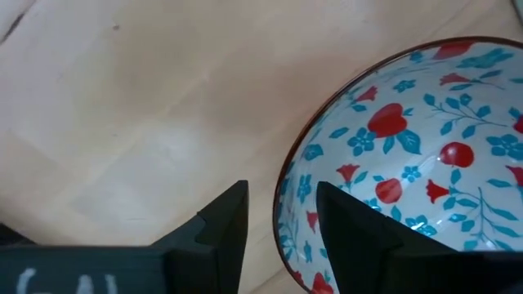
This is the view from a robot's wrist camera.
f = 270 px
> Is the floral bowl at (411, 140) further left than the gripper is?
no
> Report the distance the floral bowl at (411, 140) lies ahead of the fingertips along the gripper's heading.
About 35 mm along the axis.
